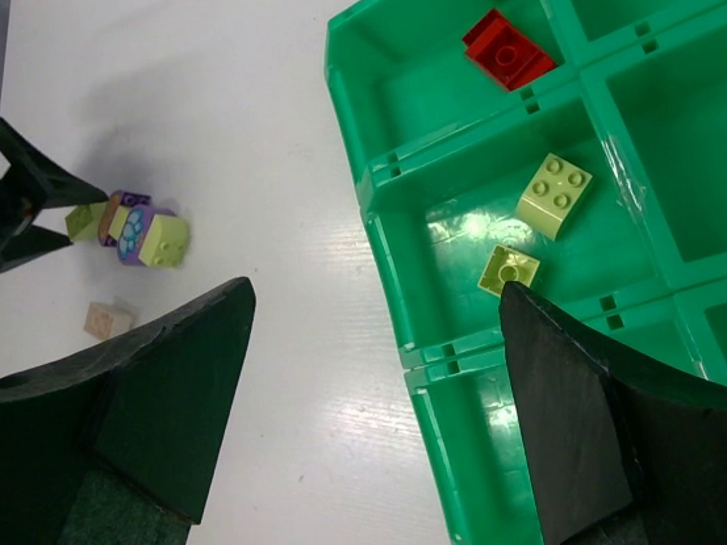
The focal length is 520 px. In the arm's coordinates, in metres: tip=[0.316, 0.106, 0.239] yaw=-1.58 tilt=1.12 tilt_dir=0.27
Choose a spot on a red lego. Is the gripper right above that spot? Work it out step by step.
Red lego: pixel (501, 49)
Going straight down, the gripper lands at: (553, 304)
Offset right in the image: about -0.013 m
Offset up in the image: about 0.162 m
Image right, in the arm's axes = (cos(yaw), sin(yaw)) = (cos(-1.58), sin(-1.58)) = (-0.009, -1.000)
Image up, in the arm's axes = (-sin(yaw), cos(yaw)) = (1.000, -0.009)
Move = offset right * image right + offset up * image up = -0.013 * (-0.009, -1.000) + 0.162 * (1.000, -0.009) = (0.162, 0.012) m
Target = tip + move = (0.316, 0.106) + (0.162, 0.012) = (0.478, 0.118) m
Distance to move = sqrt(0.162^2 + 0.012^2) = 0.162 m
Lined up (within 0.02 m)? 0.162 >= 0.02, so no
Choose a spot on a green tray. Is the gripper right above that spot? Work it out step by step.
Green tray: pixel (664, 19)
Going straight down, the gripper lands at: (553, 304)
Offset right in the image: about 0.081 m
Offset up in the image: about 0.136 m
Image right, in the arm's axes = (cos(yaw), sin(yaw)) = (cos(-1.58), sin(-1.58)) = (-0.009, -1.000)
Image up, in the arm's axes = (-sin(yaw), cos(yaw)) = (1.000, -0.009)
Move = offset right * image right + offset up * image up = 0.081 * (-0.009, -1.000) + 0.136 * (1.000, -0.009) = (0.135, -0.082) m
Target = tip + move = (0.316, 0.106) + (0.135, -0.082) = (0.451, 0.024) m
Distance to move = sqrt(0.135^2 + (-0.082)^2) = 0.158 m
Lined up (within 0.02 m)? 0.158 >= 0.02, so no
